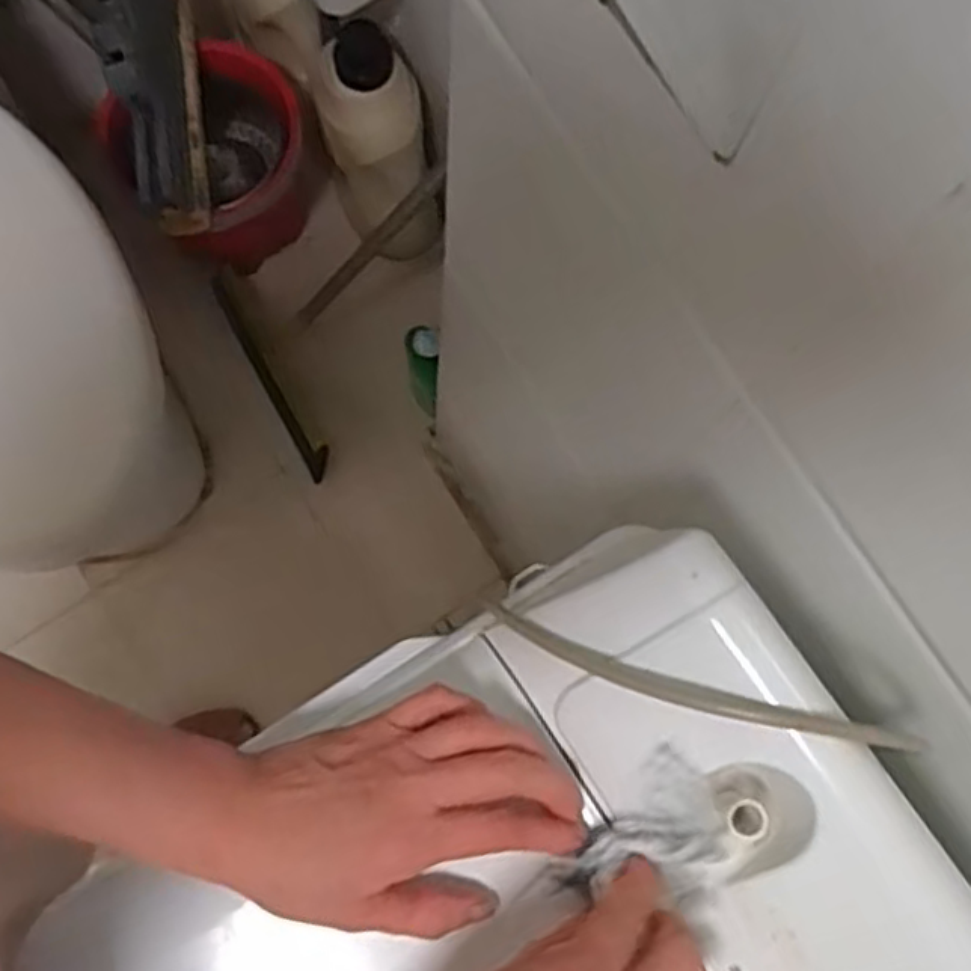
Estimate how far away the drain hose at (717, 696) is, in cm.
37.0
